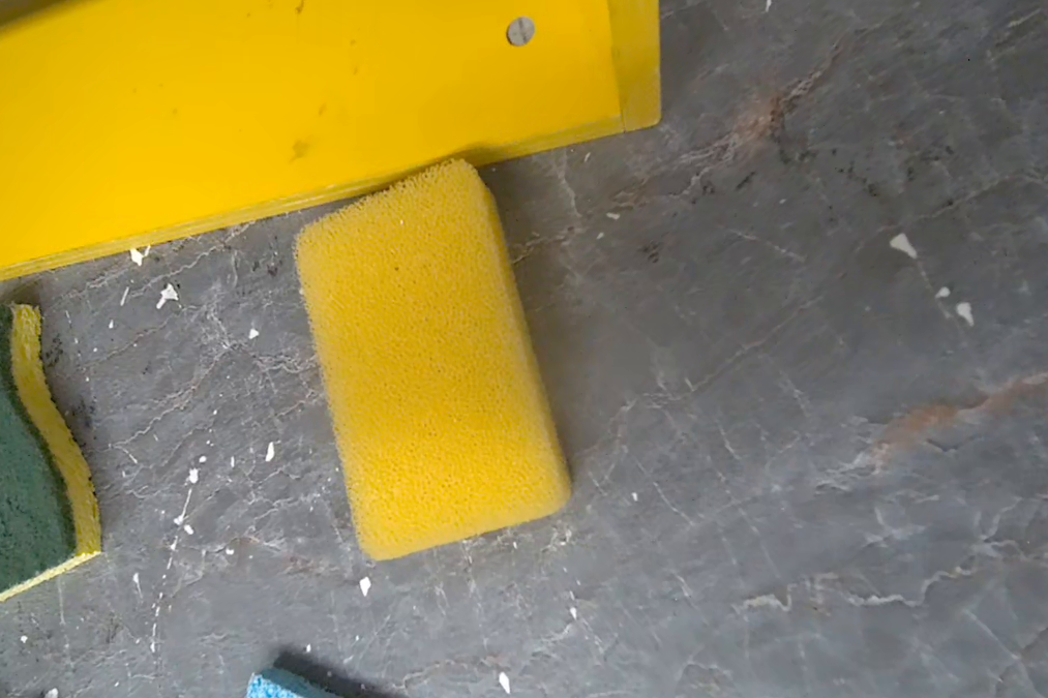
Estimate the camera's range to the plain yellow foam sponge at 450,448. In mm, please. 224
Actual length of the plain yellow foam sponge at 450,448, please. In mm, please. 112
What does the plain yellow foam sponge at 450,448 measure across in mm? 71
